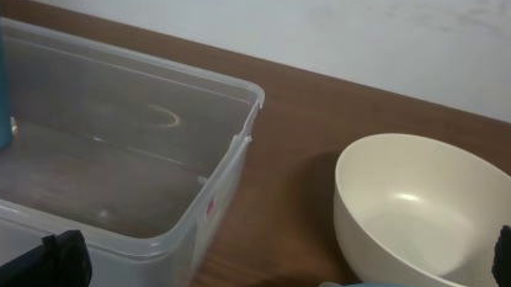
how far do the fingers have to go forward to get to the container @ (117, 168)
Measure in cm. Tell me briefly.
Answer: 23.5 centimetres or so.
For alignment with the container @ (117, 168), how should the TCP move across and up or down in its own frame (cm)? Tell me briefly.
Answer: You'd move 15.2 centimetres left and 13.2 centimetres down.
